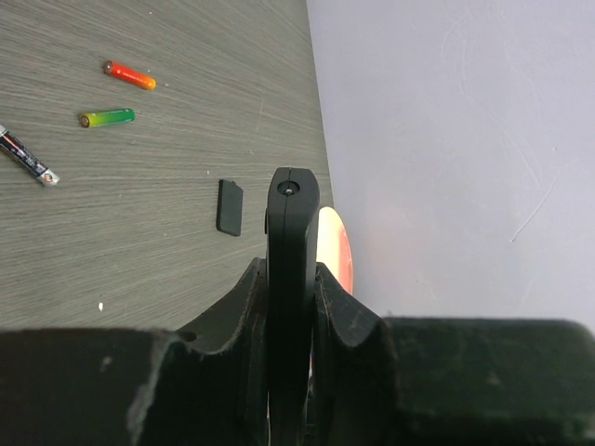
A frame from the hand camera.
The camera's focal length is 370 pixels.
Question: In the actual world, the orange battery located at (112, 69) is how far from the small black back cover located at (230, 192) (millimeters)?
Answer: 166 mm

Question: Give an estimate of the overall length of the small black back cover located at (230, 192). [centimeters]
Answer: 5.9 cm

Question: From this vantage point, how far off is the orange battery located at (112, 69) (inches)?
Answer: 10.8 in

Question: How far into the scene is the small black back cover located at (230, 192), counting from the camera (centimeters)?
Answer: 40.2 cm

